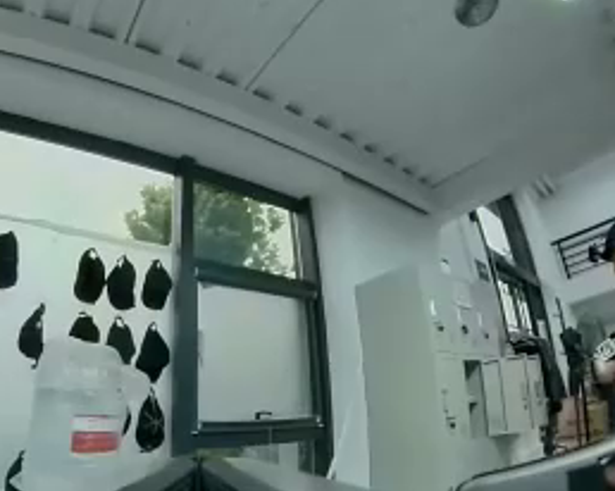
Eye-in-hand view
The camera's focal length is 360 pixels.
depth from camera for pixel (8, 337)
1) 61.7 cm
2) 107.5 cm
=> 2
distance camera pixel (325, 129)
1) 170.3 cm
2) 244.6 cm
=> 2
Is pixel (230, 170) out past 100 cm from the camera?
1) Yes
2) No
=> 1
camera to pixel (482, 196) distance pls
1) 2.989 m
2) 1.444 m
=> 1
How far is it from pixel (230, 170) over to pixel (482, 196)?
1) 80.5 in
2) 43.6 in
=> 1
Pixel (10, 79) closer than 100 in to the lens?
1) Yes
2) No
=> 1
